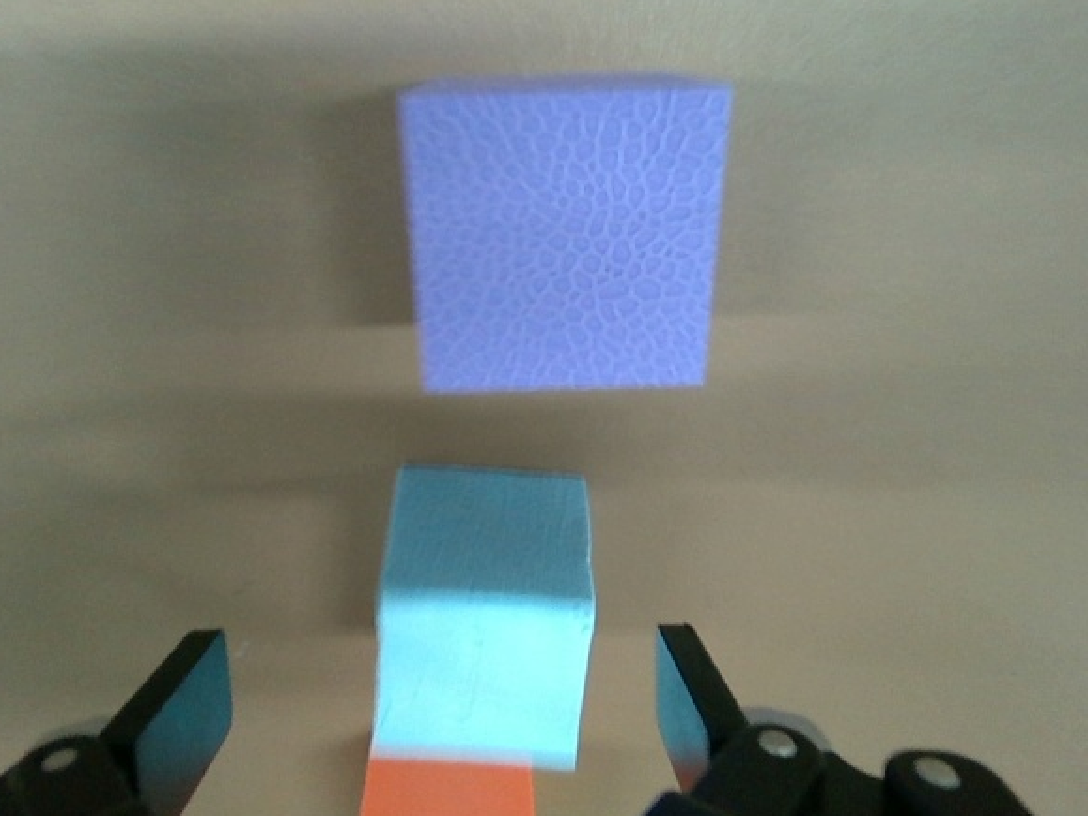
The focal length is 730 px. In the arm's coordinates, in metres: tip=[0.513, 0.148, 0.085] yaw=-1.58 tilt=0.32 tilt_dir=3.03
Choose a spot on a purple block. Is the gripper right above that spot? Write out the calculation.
Purple block: at (564, 194)
Where the gripper would land: (463, 452)
Error right in the image ≈ 0.025 m
Error up in the image ≈ 0.095 m
Image right, in the arm's axes = (cos(yaw), sin(yaw)) = (cos(-1.58), sin(-1.58)) = (-0.009, -1.000)
Image up, in the arm's axes = (-sin(yaw), cos(yaw)) = (1.000, -0.009)
Move = error right × image right + error up × image up = 0.025 × (-0.009, -1.000) + 0.095 × (1.000, -0.009) = (0.095, -0.026) m
Goal = tip + move = (0.513, 0.148) + (0.095, -0.026) = (0.608, 0.122) m
Length of the move = √(0.095² + (-0.026)²) = 0.098 m
Lined up (within 0.02 m)? 0.098 ≥ 0.02, so no
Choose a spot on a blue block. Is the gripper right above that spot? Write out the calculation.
Blue block: at (489, 595)
Where the gripper would land: (463, 452)
Error right in the image ≈ 0.009 m
Error up in the image ≈ -0.009 m
Image right, in the arm's axes = (cos(yaw), sin(yaw)) = (cos(-1.58), sin(-1.58)) = (-0.009, -1.000)
Image up, in the arm's axes = (-sin(yaw), cos(yaw)) = (1.000, -0.009)
Move = error right × image right + error up × image up = 0.009 × (-0.009, -1.000) + (-0.009) × (1.000, -0.009) = (-0.009, -0.009) m
Goal = tip + move = (0.513, 0.148) + (-0.009, -0.009) = (0.504, 0.139) m
Length of the move = √((-0.009)² + (-0.009)²) = 0.013 m
Lined up (within 0.02 m)? 0.013 < 0.02, so yes
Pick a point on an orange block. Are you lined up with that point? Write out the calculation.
Orange block: at (408, 792)
Where the gripper would land: (463, 452)
Error right in the image ≈ -0.022 m
Error up in the image ≈ -0.129 m
Image right, in the arm's axes = (cos(yaw), sin(yaw)) = (cos(-1.58), sin(-1.58)) = (-0.009, -1.000)
Image up, in the arm's axes = (-sin(yaw), cos(yaw)) = (1.000, -0.009)
Move = error right × image right + error up × image up = -0.022 × (-0.009, -1.000) + (-0.129) × (1.000, -0.009) = (-0.129, 0.023) m
Goal = tip + move = (0.513, 0.148) + (-0.129, 0.023) = (0.384, 0.171) m
Length of the move = √((-0.129)² + 0.023²) = 0.131 m
Lined up (within 0.02 m)? 0.131 ≥ 0.02, so no
